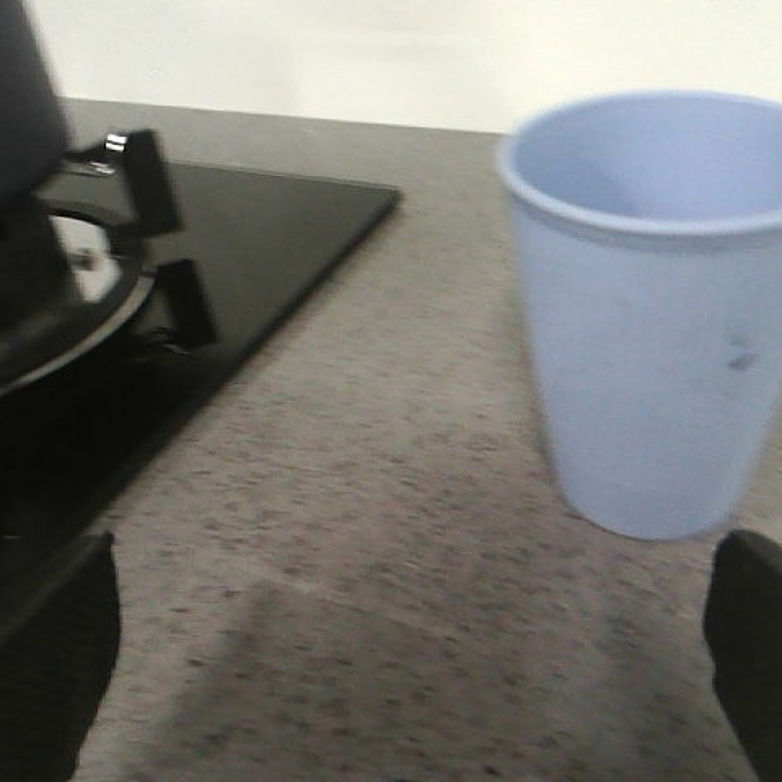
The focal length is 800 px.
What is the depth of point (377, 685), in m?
0.203
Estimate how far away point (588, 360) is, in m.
0.188
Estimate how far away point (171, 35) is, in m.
0.548
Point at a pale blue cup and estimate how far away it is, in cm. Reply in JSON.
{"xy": [621, 261], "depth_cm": 16.5}
